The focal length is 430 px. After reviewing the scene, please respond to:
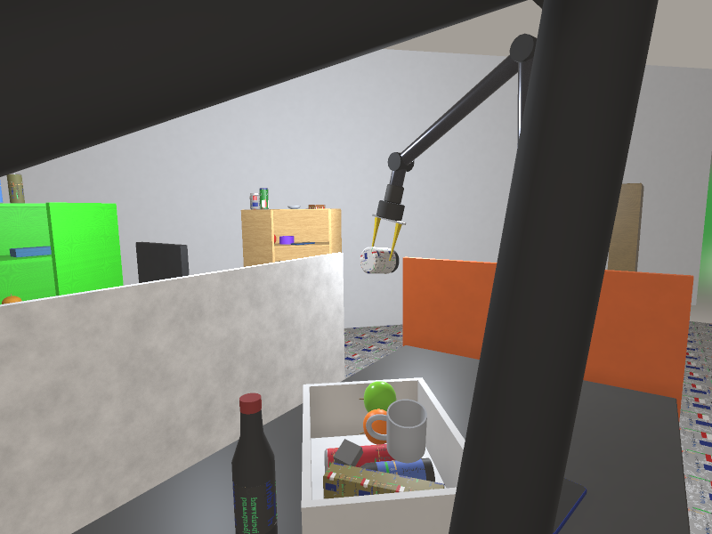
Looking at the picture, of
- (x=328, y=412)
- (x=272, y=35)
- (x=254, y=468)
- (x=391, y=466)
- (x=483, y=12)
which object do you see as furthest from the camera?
(x=328, y=412)

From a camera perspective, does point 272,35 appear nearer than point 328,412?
Yes

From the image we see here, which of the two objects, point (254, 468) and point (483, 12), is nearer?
point (483, 12)

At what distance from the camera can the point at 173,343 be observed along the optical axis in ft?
3.60

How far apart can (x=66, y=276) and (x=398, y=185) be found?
4.591ft

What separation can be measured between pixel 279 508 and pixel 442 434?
0.30 meters

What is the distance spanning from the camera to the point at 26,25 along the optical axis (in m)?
0.17

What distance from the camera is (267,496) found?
23.48 inches

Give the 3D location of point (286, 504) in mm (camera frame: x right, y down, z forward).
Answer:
(-117, 399, 717)

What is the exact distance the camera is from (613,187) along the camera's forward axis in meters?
0.29

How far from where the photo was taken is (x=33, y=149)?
19.1 cm

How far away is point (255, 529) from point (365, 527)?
16.0cm

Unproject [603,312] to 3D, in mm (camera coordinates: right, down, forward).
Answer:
(674, 125, 1159)

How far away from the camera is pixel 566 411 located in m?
0.30

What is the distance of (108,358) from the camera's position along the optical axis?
0.96 metres

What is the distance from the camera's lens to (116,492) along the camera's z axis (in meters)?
1.00

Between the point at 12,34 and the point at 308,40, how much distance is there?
124 mm

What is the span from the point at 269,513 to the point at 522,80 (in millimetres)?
933

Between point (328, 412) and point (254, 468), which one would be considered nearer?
point (254, 468)

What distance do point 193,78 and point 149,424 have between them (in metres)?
1.07

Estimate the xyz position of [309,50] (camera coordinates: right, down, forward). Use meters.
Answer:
(-0.024, -0.113, 0.223)

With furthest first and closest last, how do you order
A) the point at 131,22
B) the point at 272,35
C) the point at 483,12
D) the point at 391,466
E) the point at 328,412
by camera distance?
the point at 328,412 > the point at 391,466 > the point at 483,12 > the point at 272,35 > the point at 131,22

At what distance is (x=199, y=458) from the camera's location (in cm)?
118.7
